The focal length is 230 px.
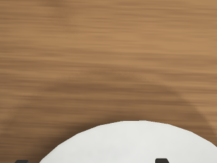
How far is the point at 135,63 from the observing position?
0.217 m

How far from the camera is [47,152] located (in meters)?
0.228

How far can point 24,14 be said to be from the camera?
0.708 ft

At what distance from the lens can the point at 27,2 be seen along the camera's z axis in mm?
215

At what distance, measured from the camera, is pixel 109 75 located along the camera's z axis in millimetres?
219

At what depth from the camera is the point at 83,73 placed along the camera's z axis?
0.720 ft

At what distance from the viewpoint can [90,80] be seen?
22.0cm

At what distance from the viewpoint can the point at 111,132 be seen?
204 millimetres

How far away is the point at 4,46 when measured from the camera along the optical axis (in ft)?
0.719
